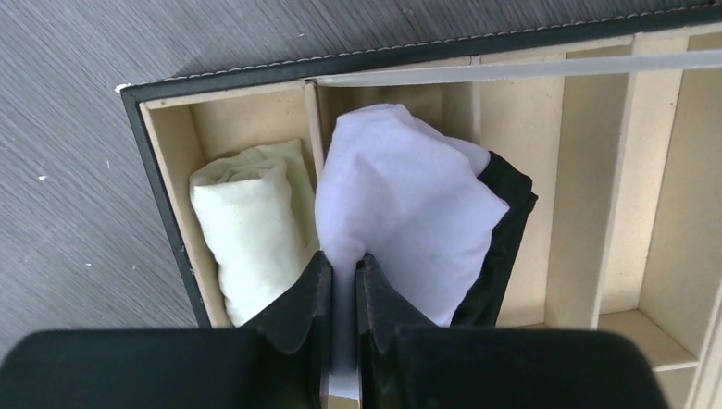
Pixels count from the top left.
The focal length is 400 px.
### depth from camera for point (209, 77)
I'd estimate 13.5 cm.

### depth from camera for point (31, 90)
I'd estimate 17.4 cm.

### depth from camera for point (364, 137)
I'd estimate 13.6 cm.

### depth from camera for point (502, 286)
I'd estimate 16.9 cm.

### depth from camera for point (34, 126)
I'd estimate 18.0 cm.

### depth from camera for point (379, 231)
I'd estimate 13.6 cm.

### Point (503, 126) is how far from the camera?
19.6 cm from the camera.

